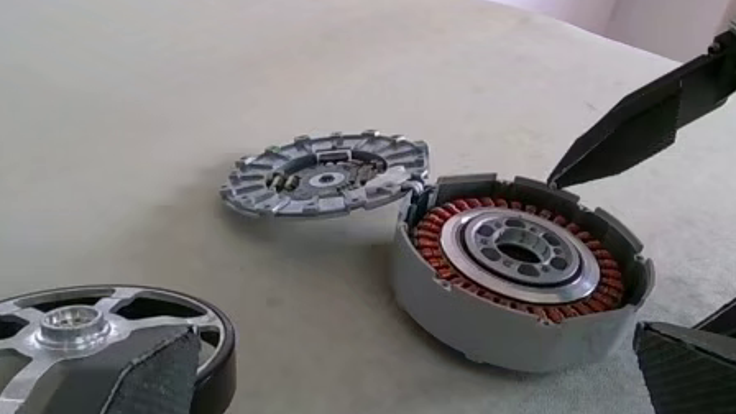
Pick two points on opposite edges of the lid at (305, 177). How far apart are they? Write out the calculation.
Real span ≈ 8.8 cm
Opposite edges: (221, 185), (428, 166)
Apparent span = √((428 - 221)² + (185 - 166)²) = 208 px
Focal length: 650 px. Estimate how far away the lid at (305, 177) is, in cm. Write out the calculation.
Distance = focal length · real span / apparent span = 650 · 8.8 / 208 = 27.5 cm
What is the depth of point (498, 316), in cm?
20.5
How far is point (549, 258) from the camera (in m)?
0.230
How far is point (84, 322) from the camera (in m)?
0.170
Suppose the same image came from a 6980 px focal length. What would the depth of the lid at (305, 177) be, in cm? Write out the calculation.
Distance = focal length · real span / apparent span = 6980 · 8.8 / 208 = 295.3 cm
